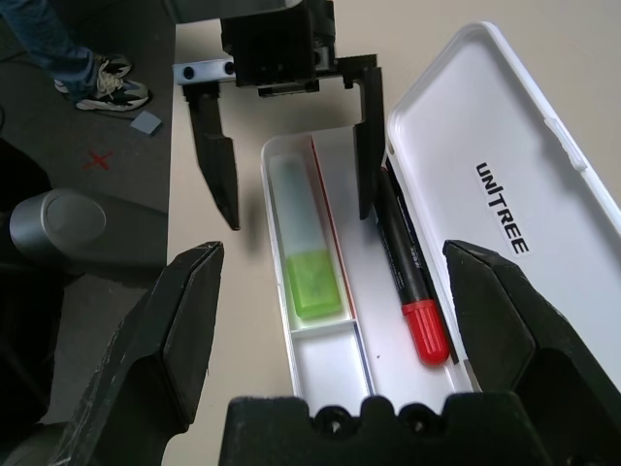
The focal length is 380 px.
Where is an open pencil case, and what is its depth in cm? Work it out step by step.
Position in the image: (510, 146)
Opposite edges: (272, 244), (610, 196)
Size in the image = √((610 - 272)² + (244 - 196)²) = 341 px
Actual size ≈ 16.9 cm
Depth = focal length · actual size / size in the image = 380 · 16.9 / 341 = 18.8 cm
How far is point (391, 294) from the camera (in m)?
0.22
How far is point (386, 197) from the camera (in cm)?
23.2
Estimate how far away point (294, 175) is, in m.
0.27
